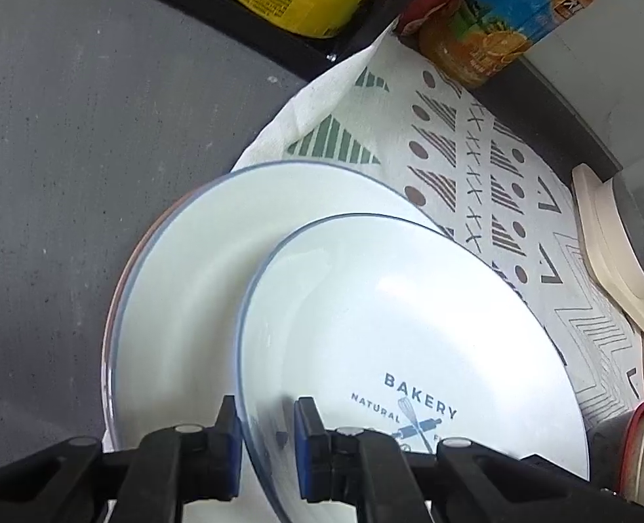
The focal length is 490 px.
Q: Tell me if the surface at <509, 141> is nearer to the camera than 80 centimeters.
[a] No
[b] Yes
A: [b] Yes
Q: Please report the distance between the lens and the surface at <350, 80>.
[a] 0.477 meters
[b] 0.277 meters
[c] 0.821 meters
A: [b] 0.277 meters
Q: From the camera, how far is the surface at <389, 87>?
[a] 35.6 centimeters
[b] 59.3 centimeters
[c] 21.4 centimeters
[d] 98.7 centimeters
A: [a] 35.6 centimeters
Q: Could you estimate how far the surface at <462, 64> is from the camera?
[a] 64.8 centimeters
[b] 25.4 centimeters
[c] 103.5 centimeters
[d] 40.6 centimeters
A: [d] 40.6 centimeters
